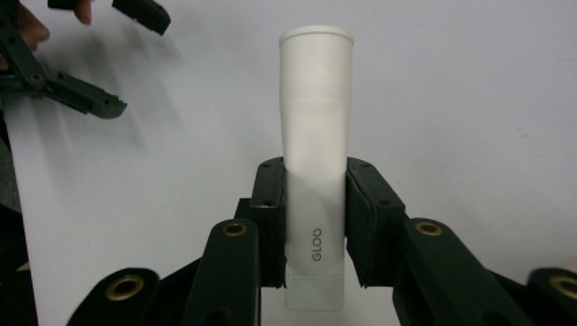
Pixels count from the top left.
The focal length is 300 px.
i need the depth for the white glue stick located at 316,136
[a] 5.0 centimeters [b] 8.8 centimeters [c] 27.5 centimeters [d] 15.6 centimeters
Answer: [b]
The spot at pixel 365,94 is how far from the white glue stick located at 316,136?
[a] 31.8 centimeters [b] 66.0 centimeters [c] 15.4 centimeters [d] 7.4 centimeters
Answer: [c]
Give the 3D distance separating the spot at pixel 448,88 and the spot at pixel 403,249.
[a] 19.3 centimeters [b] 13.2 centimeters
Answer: [a]
